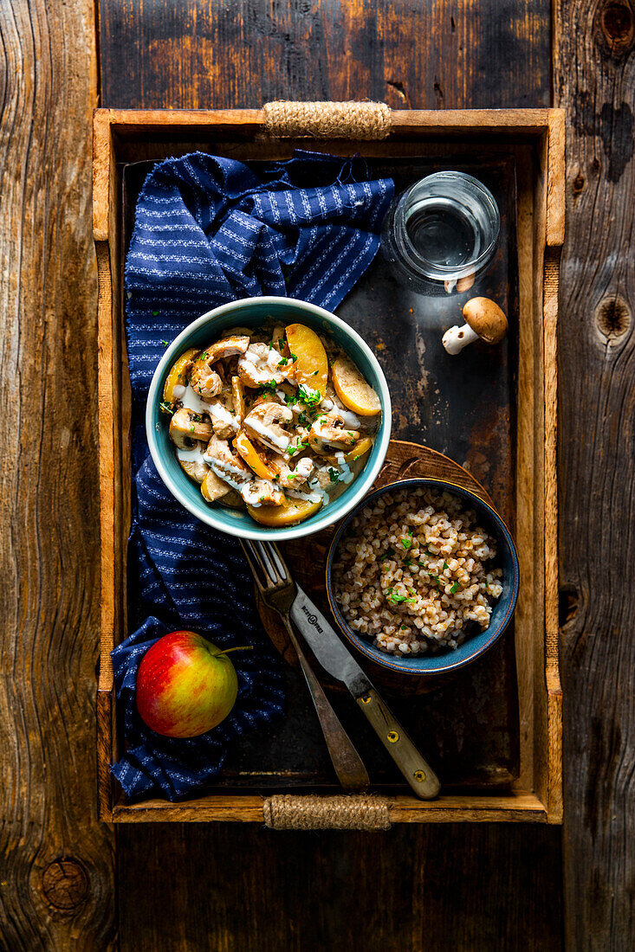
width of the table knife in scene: 17 mm
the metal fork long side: 201 mm
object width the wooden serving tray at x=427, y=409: 353 mm
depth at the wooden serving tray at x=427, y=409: 739 mm
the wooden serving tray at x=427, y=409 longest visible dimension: 555 mm
